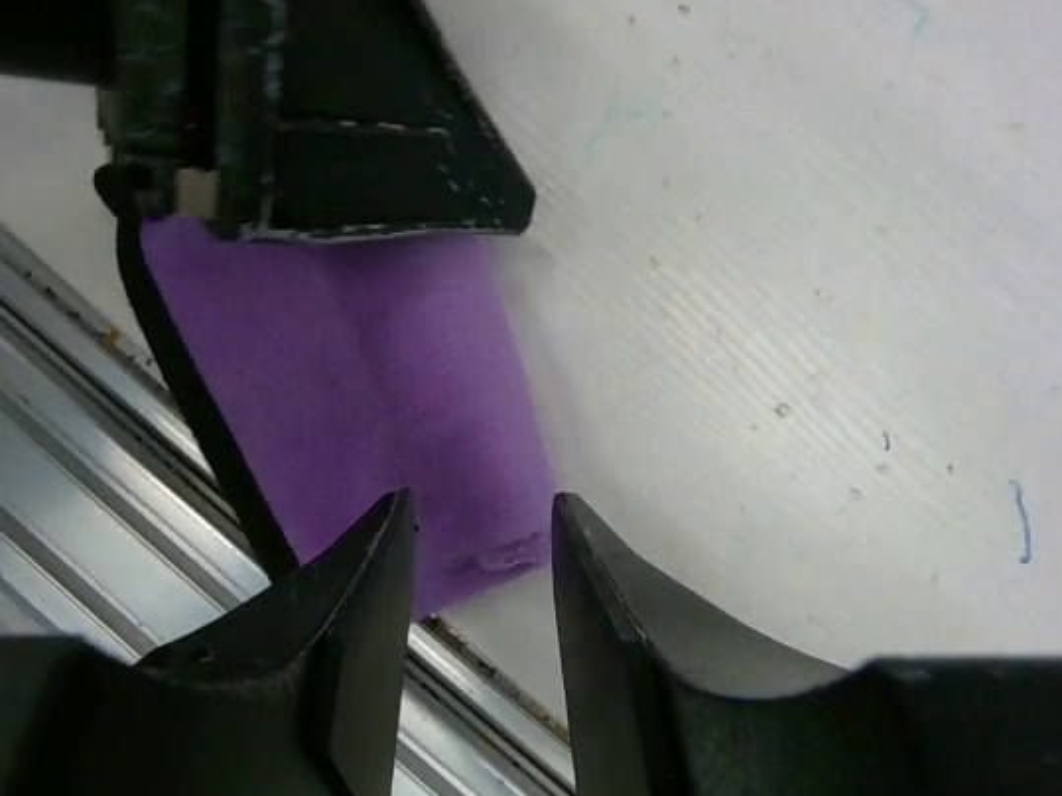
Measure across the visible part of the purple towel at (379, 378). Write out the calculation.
Real size ≈ 8.4 cm
Endpoints: (237, 439), (507, 324)
Size in pixels = √((507 − 237)² + (439 − 324)²) = 293 px
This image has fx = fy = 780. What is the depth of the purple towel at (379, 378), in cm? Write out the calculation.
Depth = focal length × real size ÷ size in pixels = 780 × 8.4 ÷ 293 = 22.4 cm
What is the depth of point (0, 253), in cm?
25.1
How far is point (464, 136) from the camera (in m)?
0.18
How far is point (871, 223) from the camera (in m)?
0.23
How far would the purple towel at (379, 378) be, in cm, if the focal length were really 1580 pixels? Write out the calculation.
Depth = focal length × real size ÷ size in pixels = 1580 × 8.4 ÷ 293 = 45.3 cm
